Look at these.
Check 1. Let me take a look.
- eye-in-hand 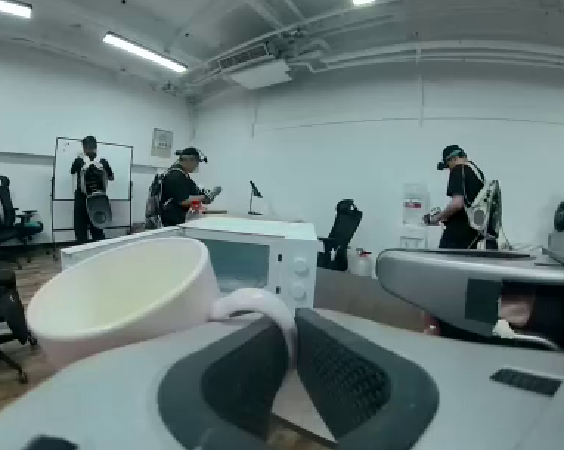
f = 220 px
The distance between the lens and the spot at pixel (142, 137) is 3.67 m.
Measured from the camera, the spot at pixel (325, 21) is 2.08 m away.
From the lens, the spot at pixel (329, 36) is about 2.34 m away.
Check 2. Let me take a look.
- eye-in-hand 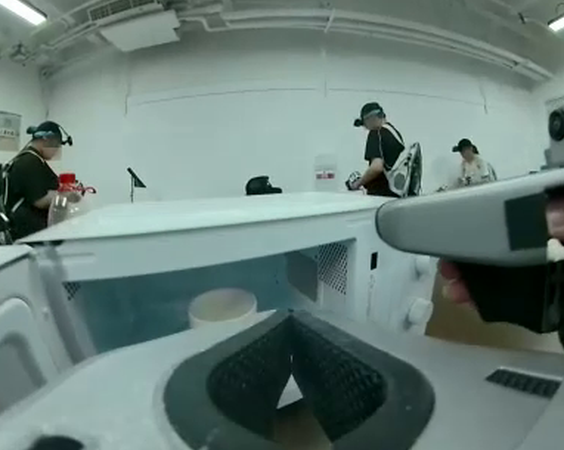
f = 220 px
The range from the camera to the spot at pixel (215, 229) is 0.18 m.
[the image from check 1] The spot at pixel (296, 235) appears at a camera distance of 0.69 m.
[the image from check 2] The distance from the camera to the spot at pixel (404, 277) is 0.26 m.
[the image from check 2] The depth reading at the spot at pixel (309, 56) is 2.27 m.
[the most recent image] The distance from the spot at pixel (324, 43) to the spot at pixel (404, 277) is 3.07 m.
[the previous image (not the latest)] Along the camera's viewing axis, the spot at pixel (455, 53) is 1.56 m out.
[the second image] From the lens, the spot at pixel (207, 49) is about 2.26 m away.
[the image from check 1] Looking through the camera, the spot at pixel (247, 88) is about 3.67 m away.
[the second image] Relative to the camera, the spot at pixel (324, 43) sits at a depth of 2.23 m.
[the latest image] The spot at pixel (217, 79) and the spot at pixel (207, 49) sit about 0.47 m from each other.
